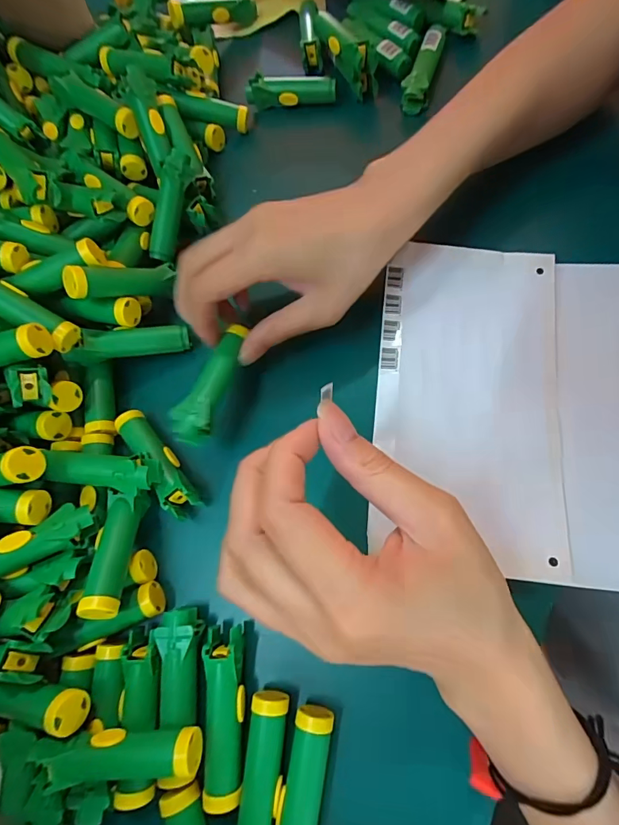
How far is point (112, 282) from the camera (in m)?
0.274
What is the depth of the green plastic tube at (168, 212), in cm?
31.4
